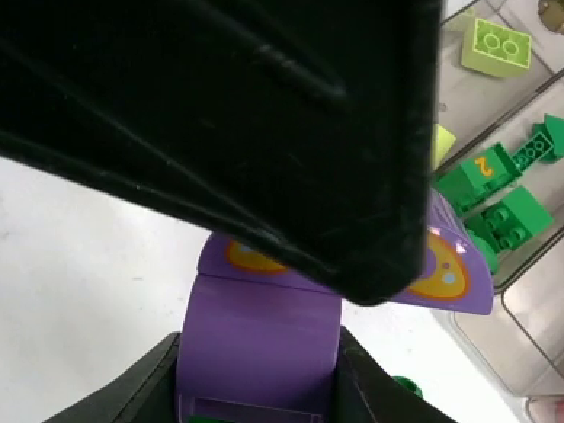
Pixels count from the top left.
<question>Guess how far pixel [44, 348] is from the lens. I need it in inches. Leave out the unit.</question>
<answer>12.9</answer>
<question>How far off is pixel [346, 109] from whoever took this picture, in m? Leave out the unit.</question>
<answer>0.069</answer>
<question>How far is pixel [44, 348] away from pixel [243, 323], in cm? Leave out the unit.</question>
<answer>25.8</answer>
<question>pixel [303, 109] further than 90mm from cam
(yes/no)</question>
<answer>No</answer>
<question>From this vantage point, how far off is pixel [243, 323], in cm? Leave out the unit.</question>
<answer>11.4</answer>
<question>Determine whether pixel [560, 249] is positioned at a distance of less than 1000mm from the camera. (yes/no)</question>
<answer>Yes</answer>
